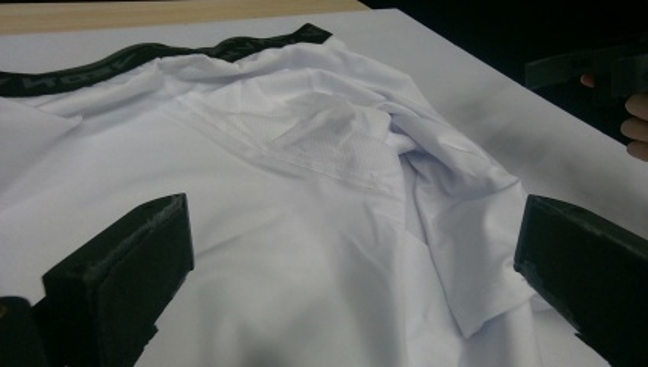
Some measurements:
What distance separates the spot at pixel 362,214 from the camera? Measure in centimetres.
20.9 cm.
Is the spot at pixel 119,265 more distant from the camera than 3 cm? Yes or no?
Yes.
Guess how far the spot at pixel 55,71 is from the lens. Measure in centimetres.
23.1 cm.
